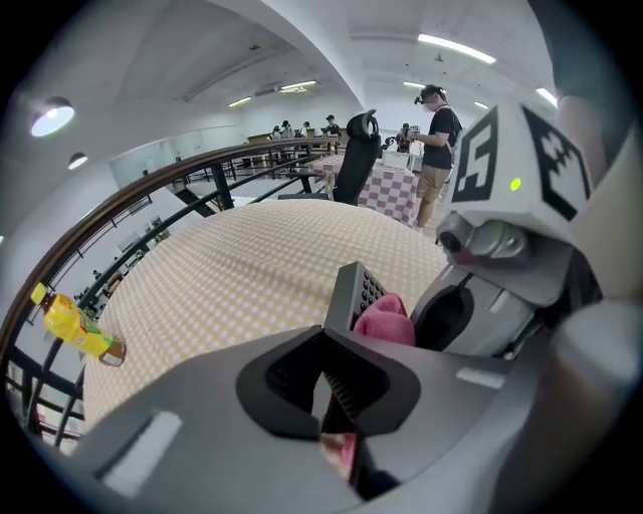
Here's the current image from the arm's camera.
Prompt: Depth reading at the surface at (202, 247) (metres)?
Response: Depth: 0.375 meters.

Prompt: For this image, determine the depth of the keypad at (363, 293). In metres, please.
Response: I'd say 0.141 meters.

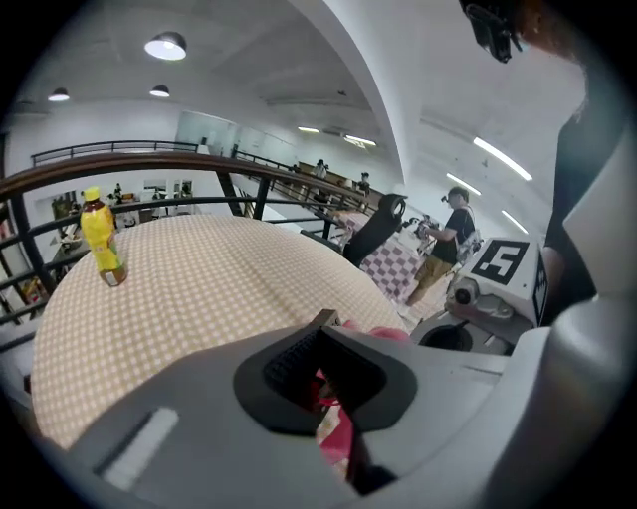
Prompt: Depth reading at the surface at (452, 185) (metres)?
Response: Depth: 4.351 meters.

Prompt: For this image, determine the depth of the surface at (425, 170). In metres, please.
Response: I'd say 4.697 meters.

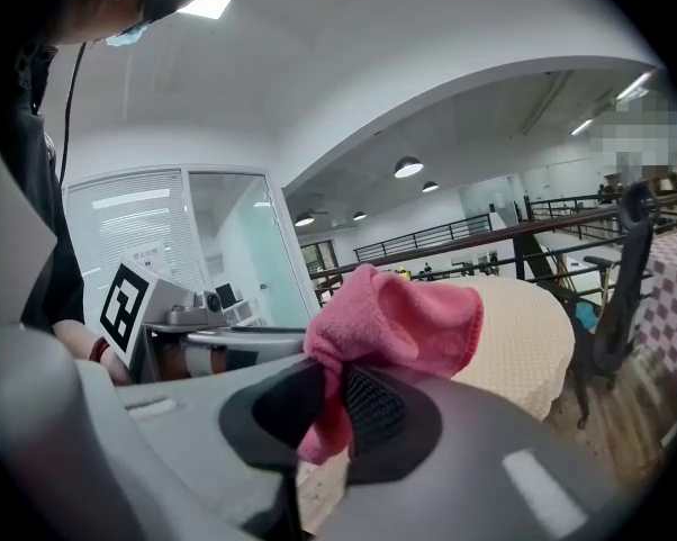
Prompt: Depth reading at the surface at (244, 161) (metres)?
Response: Depth: 1.655 meters.

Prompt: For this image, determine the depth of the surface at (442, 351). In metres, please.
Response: I'd say 0.088 meters.

